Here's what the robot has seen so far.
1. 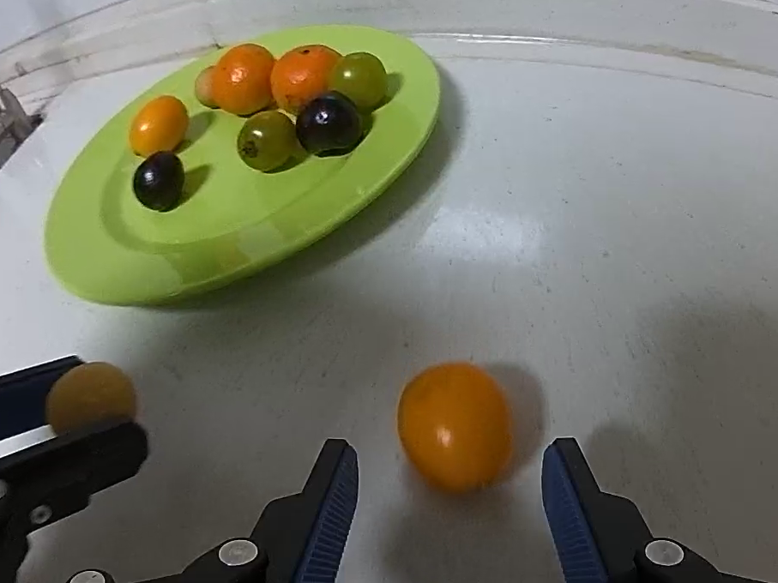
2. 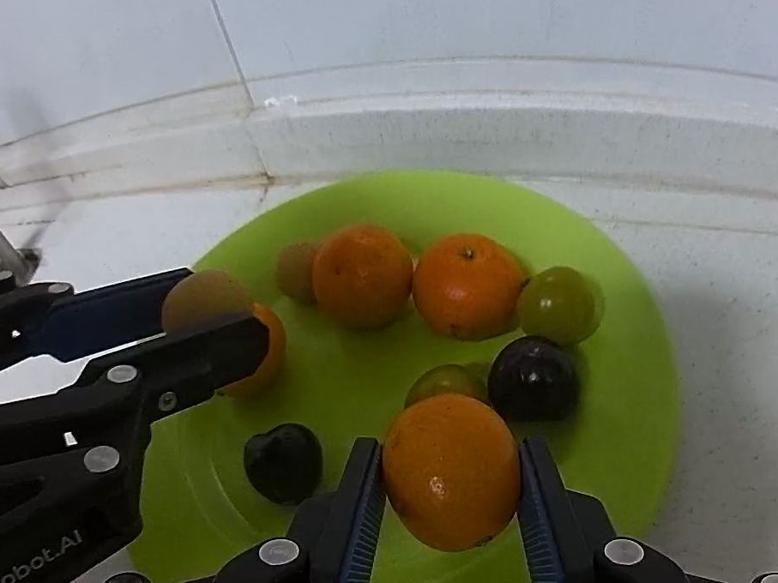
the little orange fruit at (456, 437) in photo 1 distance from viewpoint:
12.7 cm
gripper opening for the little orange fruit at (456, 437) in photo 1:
3.0 cm
